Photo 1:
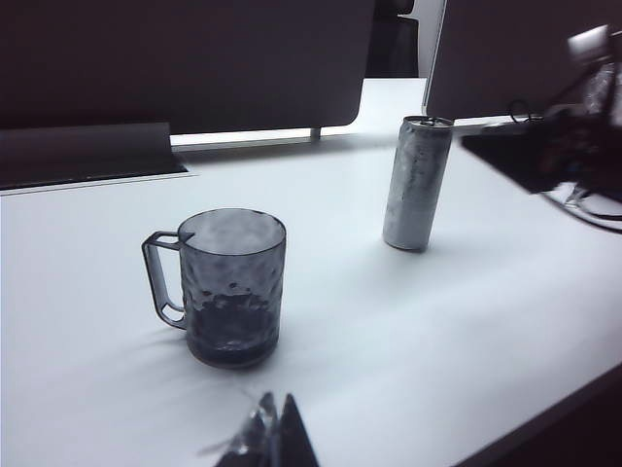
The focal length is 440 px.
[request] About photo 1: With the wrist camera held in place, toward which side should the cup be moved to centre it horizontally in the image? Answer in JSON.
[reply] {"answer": "right"}
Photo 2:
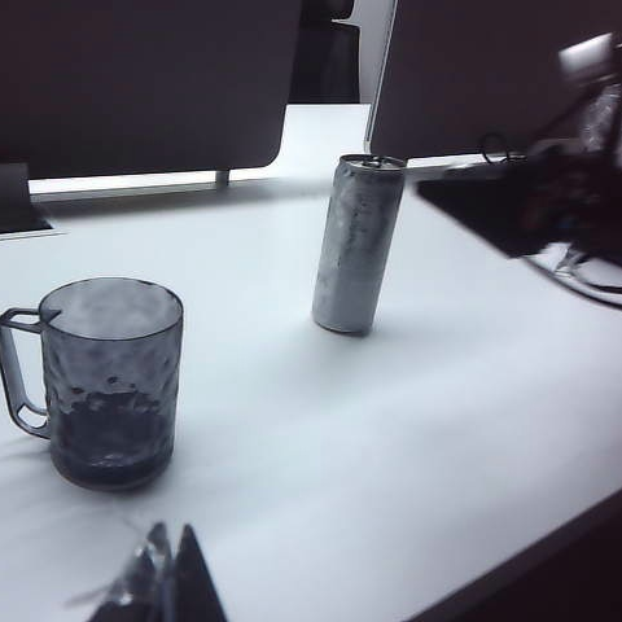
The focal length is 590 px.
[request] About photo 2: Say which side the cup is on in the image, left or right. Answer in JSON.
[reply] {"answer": "left"}
